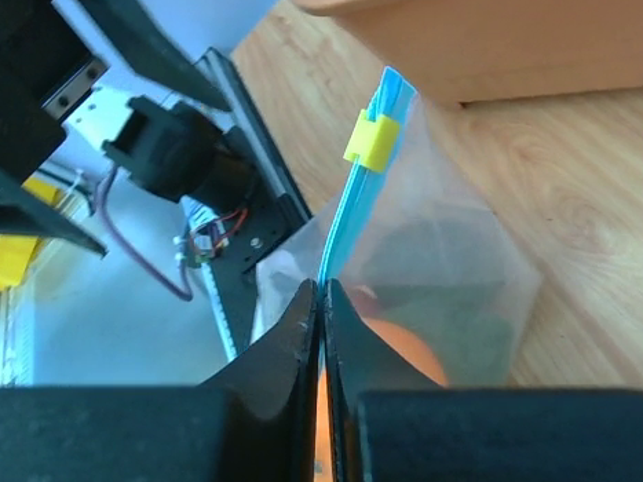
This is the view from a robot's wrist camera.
What depth would a depth sensor at the camera report for point (456, 196)? 16 inches.
How far off is point (226, 196) from point (471, 251)? 11 inches.
quick check: point (471, 251) or point (200, 446) closer to cam? Point (200, 446).
How far into the scene is point (281, 97), counting from the camera? 24 inches.
which is deeper point (470, 10) or point (226, 196) Point (226, 196).
What distance is point (614, 314) from the camera at? 12 inches.
how far apart point (456, 196) and point (470, 10) 6 inches.
